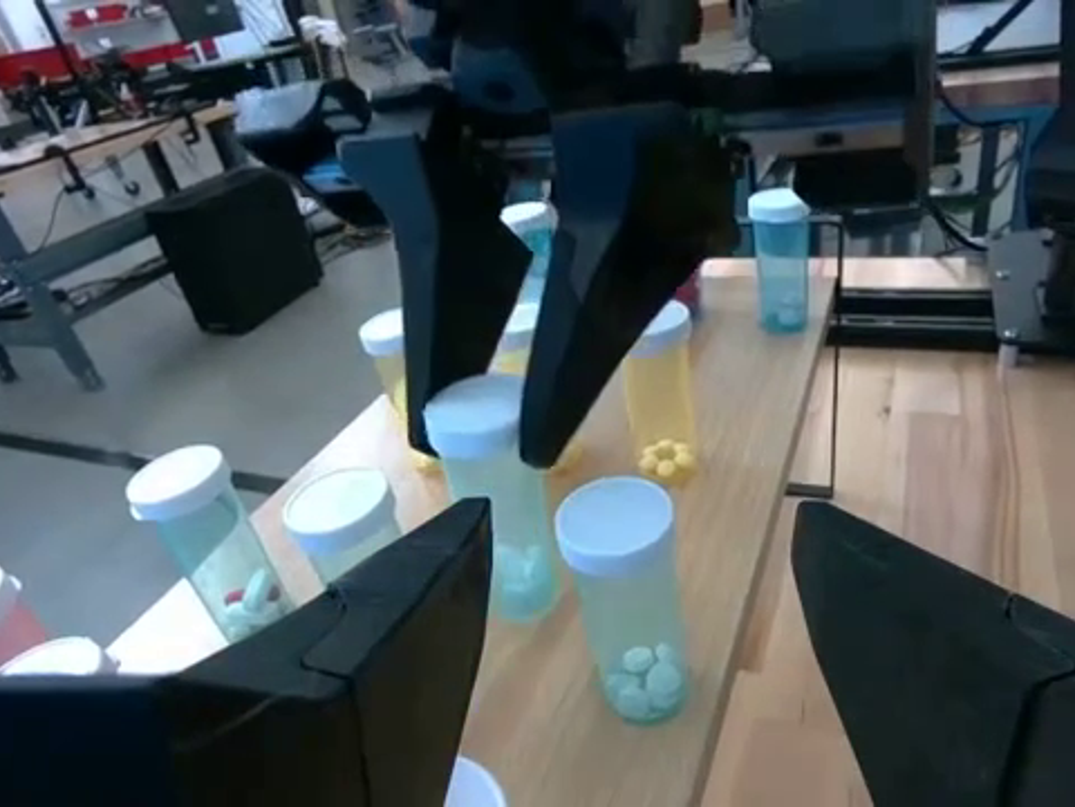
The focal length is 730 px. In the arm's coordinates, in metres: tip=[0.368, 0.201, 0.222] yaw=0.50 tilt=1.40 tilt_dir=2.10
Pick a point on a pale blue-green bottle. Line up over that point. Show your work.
Pale blue-green bottle: pixel (516, 527)
Going straight down, the gripper lands: below the picture
Gap right in the picture ≈ -0.038 m
Gap up in the picture ≈ 0.058 m
Picture right, in the arm's axes = (cos(yaw), sin(yaw)) = (cos(0.50), sin(0.50)) = (0.878, 0.479)
Picture up, in the arm's axes = (-sin(yaw), cos(yaw)) = (-0.479, 0.878)
Move = gap right * picture right + gap up * picture up = -0.038 * (0.878, 0.479) + 0.058 * (-0.479, 0.878) = (-0.061, 0.033) m
New position = tip + move = (0.368, 0.201) + (-0.061, 0.033) = (0.307, 0.234) m
Length of the move = sqrt((-0.061)^2 + 0.033^2) = 0.069 m
Already lined up (within 0.02 m)? 0.069 >= 0.02, so no
